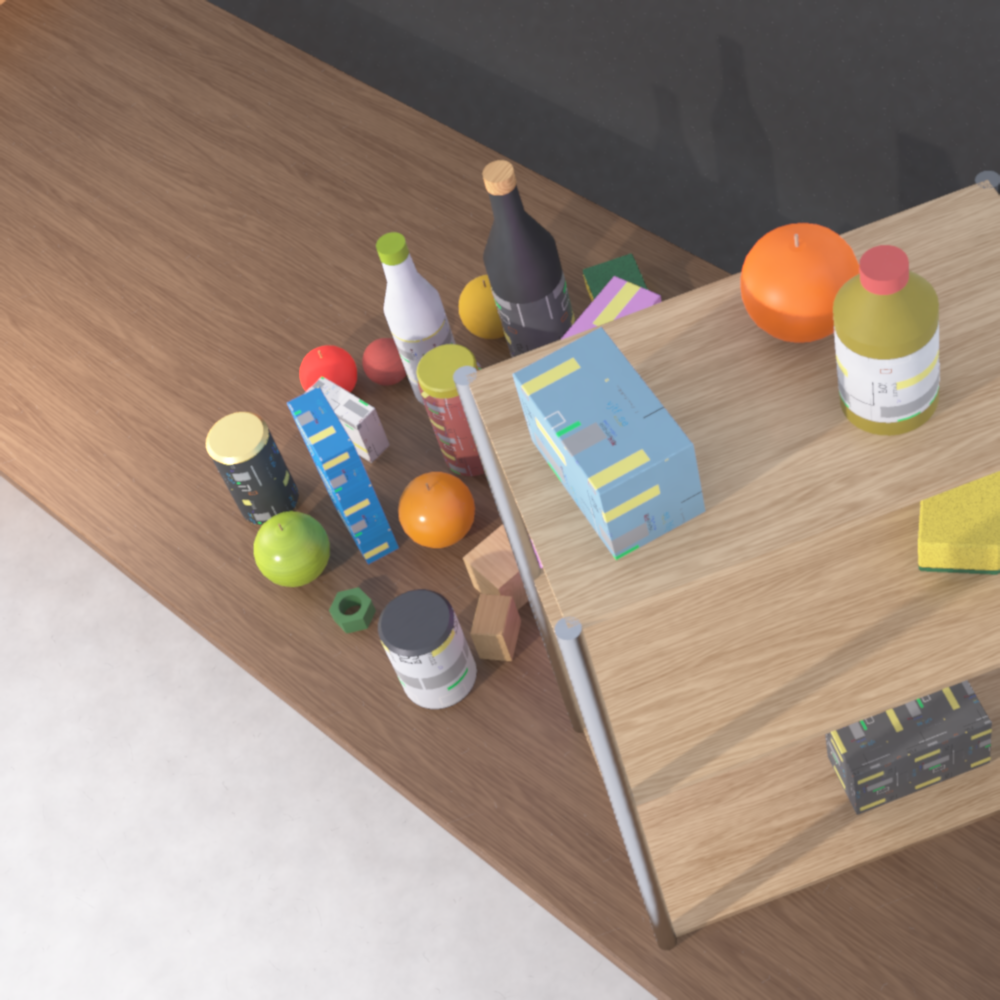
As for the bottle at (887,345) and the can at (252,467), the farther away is the can.
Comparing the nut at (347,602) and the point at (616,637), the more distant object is the nut at (347,602).
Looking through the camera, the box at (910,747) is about 1.59 meters away.
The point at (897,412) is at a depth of 1.21 meters.
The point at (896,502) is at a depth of 1.20 meters.
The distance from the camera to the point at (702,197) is 2.27 meters.
